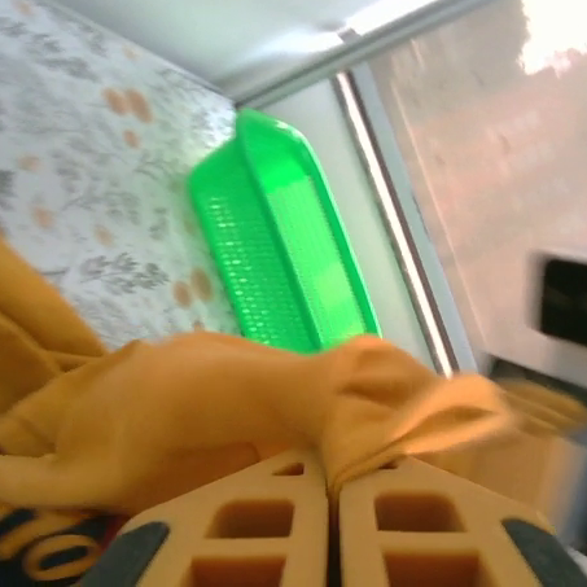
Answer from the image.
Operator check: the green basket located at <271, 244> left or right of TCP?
left

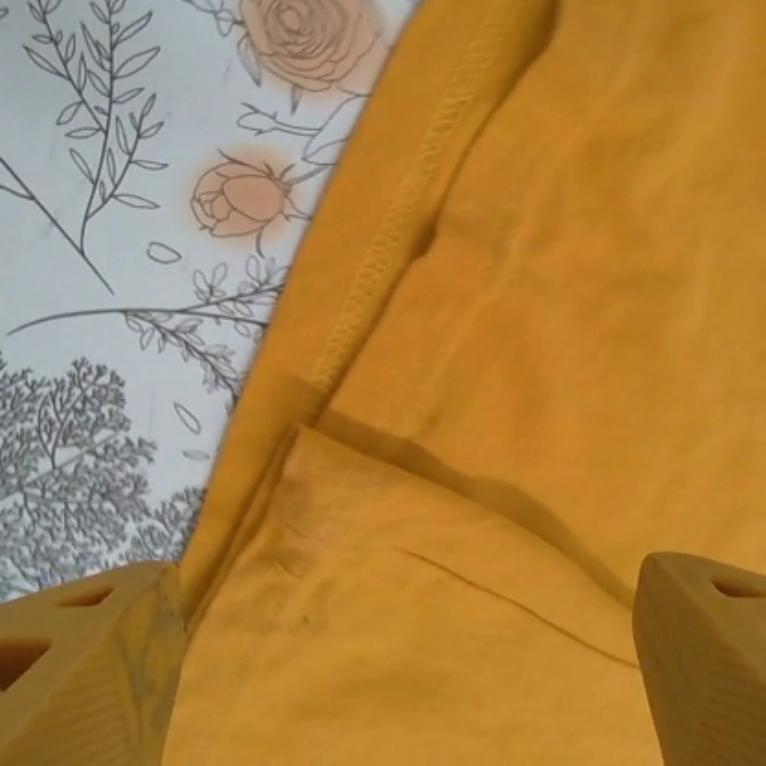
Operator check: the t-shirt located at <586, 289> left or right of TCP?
right

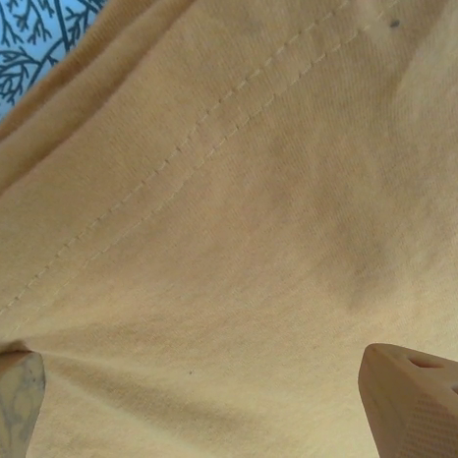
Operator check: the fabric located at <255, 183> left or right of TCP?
right

